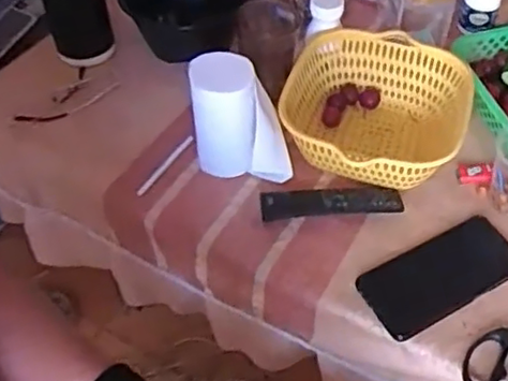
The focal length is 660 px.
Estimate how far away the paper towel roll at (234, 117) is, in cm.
68.9
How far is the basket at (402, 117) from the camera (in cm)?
75.6
